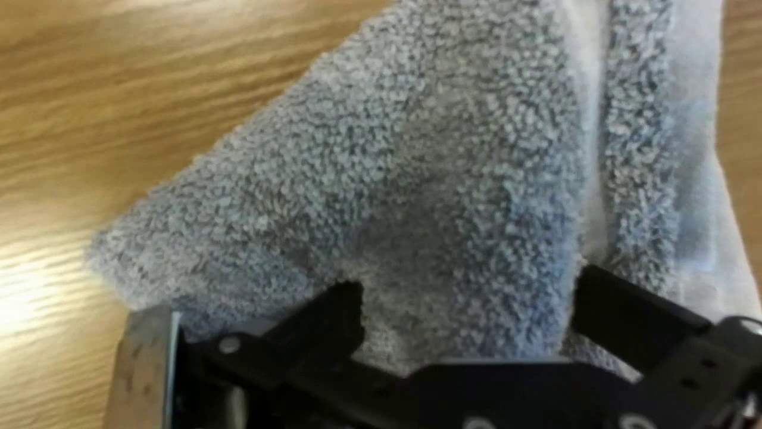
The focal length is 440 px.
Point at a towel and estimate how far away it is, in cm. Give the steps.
Location: (333, 154)
Edge pixels: (155, 187), (726, 187)
Apparent span = 726 - 155 = 571 px
True span ≈ 17.0 cm
Distance from the camera = focal length * true span / apparent span = 440 * 17.0 / 571 = 13.1 cm
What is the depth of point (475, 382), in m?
0.083
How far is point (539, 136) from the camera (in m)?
0.116
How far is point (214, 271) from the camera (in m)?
0.126
